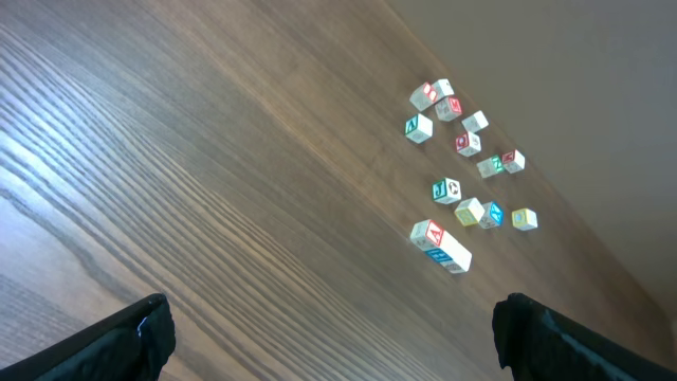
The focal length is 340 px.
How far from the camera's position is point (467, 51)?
0.639 metres

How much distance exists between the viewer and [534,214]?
24.58 inches

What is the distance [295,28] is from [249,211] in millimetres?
283

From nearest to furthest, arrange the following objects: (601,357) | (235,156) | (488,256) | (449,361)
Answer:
(601,357) < (235,156) < (449,361) < (488,256)

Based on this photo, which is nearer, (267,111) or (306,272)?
(306,272)

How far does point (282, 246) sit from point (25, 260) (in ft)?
0.689

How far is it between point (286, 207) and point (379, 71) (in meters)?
0.297

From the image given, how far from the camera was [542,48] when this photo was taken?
580mm

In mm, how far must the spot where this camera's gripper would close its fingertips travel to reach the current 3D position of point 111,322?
54

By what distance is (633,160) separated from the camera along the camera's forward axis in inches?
25.53

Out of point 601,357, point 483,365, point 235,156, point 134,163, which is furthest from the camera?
point 483,365

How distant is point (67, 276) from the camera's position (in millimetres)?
266

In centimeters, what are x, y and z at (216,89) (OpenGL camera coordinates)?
(-14.1, 11.5, -38.8)

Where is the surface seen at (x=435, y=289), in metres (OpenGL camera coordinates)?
(0.130, -0.135, -0.471)

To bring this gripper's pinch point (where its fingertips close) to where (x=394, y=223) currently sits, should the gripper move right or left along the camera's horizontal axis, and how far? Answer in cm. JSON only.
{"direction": "right", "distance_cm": 7.4}

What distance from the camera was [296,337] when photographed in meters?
0.349

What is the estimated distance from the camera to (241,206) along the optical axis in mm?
361

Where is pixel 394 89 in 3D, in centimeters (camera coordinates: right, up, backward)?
(8.8, 16.6, -56.1)

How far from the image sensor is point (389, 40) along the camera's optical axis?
1.967 feet

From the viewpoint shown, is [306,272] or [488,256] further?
[488,256]

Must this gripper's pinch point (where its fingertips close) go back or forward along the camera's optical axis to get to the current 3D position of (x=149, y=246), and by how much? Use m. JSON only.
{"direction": "forward", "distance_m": 0.208}

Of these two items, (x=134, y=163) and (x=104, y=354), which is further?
(x=134, y=163)

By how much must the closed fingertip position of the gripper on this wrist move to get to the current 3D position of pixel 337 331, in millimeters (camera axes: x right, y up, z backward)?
(-2, -120, -279)

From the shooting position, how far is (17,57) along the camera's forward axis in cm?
29.4

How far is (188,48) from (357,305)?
350 millimetres

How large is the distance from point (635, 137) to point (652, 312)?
1.665 feet

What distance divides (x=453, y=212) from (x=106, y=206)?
1.495ft
